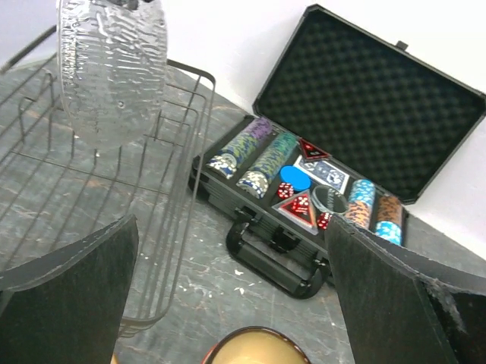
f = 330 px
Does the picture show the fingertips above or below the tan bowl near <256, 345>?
above
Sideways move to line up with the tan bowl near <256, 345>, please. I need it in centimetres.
right 2.1 cm
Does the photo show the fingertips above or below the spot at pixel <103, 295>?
above
